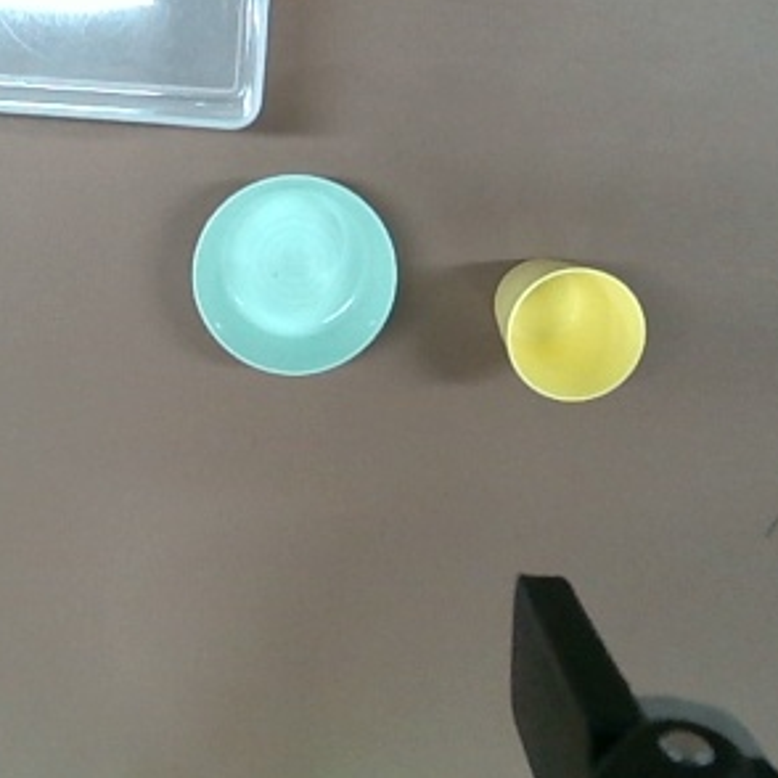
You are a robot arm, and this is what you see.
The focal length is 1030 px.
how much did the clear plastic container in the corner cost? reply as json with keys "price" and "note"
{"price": null, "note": "can't tell the price from the photo"}
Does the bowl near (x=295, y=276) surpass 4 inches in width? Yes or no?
yes
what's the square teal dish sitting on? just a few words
it's round, on a brownish surface
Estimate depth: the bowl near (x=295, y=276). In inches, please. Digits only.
25.2
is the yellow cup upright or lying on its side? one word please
upright
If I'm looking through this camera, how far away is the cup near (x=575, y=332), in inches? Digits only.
23.6
